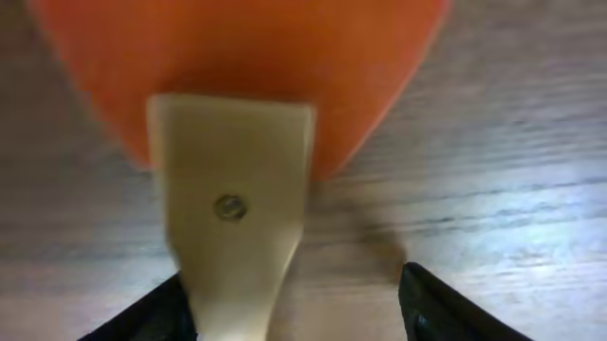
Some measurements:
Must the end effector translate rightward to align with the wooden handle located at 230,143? nope
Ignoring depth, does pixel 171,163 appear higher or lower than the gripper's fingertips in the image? higher
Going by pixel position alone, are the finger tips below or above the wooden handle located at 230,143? below
